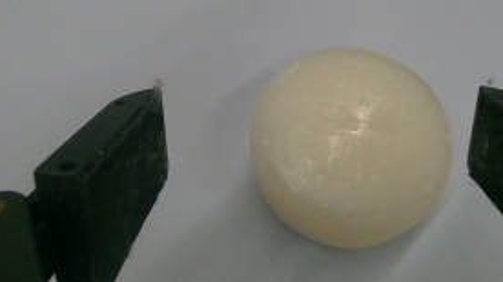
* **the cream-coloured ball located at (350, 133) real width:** 66 mm
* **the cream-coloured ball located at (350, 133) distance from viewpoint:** 122 mm
